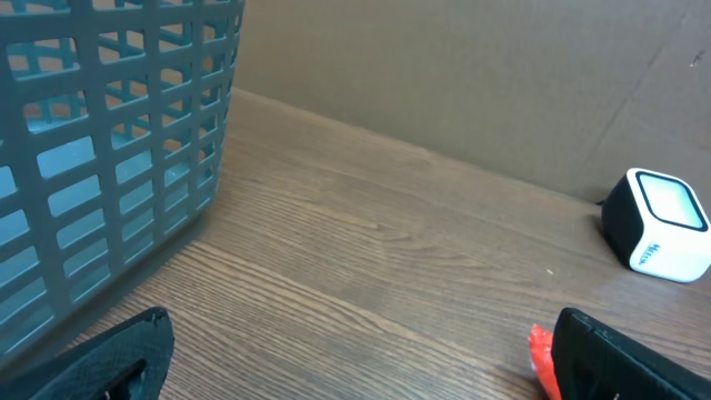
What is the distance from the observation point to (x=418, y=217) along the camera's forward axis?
44.1cm

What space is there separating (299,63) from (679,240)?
586 millimetres

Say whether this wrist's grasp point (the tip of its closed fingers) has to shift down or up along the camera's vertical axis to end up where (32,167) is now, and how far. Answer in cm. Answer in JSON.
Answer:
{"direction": "up", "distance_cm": 4.8}

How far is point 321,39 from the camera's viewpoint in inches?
23.25

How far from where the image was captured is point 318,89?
0.63m

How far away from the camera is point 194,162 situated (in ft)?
0.86

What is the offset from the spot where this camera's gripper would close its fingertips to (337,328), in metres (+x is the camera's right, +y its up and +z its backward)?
(-0.015, -0.068, -0.193)

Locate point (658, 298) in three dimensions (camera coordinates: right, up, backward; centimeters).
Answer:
(34.1, -11.0, -40.4)

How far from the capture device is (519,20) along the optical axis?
1.609 ft

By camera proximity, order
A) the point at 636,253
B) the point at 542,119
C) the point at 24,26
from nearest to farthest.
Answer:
the point at 24,26, the point at 636,253, the point at 542,119

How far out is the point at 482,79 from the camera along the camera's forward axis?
1.770 feet

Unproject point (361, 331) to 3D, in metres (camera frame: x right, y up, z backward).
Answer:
(0.004, -0.105, -0.291)

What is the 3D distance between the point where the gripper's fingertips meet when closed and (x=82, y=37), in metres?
0.16

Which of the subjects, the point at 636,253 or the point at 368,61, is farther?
the point at 368,61

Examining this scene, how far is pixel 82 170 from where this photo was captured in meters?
0.18

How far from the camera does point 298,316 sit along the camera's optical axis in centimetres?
29.0

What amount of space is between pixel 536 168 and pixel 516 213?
0.415 ft

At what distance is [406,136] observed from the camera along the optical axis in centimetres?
61.9

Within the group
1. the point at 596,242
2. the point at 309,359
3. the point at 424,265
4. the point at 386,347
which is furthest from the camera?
the point at 596,242

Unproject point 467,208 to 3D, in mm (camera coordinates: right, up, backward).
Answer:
(147, -10, -482)

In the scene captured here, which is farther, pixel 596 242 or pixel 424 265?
pixel 596 242

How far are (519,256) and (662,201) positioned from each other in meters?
0.20

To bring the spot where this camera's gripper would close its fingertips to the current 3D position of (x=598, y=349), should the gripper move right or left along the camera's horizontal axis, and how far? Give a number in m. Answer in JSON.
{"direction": "right", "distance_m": 0.049}

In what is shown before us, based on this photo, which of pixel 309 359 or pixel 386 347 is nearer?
pixel 309 359

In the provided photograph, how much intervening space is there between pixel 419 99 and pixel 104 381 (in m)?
0.57

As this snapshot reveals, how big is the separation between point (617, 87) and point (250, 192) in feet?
1.66

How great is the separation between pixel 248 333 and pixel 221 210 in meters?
0.15
